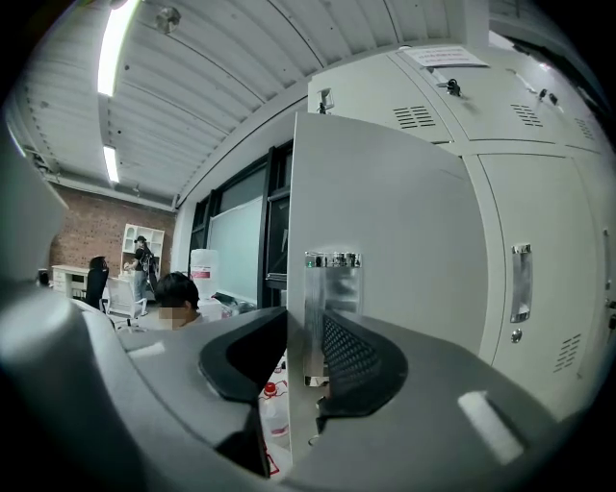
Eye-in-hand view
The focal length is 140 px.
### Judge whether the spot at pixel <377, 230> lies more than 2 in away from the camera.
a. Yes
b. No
a. Yes

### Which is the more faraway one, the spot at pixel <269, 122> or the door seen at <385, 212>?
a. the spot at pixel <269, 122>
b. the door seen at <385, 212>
a. the spot at pixel <269, 122>

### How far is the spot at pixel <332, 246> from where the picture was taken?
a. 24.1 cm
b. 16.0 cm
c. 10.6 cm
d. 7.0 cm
c. 10.6 cm

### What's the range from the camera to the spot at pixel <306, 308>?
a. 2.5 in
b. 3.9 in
b. 3.9 in

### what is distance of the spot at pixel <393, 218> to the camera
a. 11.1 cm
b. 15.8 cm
a. 11.1 cm

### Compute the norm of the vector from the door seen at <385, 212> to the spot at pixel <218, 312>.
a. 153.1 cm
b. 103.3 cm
a. 153.1 cm

